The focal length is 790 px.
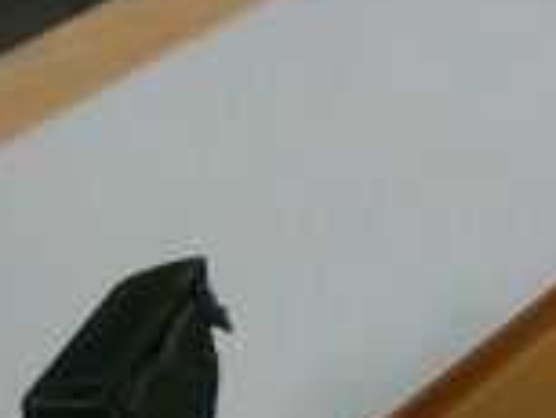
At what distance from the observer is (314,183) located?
331mm

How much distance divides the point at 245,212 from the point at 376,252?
0.192 ft

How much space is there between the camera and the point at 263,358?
0.916 feet

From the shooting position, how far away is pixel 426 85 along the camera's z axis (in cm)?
35.7

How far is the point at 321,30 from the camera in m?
0.40

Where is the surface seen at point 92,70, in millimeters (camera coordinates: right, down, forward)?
(-97, -72, 438)

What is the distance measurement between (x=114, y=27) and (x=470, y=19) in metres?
0.20

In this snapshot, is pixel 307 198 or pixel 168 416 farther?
pixel 307 198

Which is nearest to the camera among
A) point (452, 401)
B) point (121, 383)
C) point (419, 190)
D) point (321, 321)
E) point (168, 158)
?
point (121, 383)

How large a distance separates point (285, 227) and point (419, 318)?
0.228ft

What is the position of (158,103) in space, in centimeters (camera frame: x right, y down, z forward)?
(-5.5, -4.8, 38.2)

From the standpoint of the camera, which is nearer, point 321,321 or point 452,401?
point 452,401

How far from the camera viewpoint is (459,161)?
324mm

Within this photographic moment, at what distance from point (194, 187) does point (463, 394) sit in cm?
15.0

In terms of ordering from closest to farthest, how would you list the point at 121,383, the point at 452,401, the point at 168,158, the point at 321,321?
the point at 121,383
the point at 452,401
the point at 321,321
the point at 168,158

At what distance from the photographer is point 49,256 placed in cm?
33.1

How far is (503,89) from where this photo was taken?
1.141ft

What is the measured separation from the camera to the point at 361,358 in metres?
0.27

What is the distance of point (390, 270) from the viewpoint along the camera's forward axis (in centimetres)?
29.4

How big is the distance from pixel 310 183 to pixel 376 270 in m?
0.05

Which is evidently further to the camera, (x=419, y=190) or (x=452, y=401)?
(x=419, y=190)

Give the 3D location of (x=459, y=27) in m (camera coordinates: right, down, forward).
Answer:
(0.087, -0.086, 0.381)

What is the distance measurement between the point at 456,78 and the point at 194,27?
158 millimetres
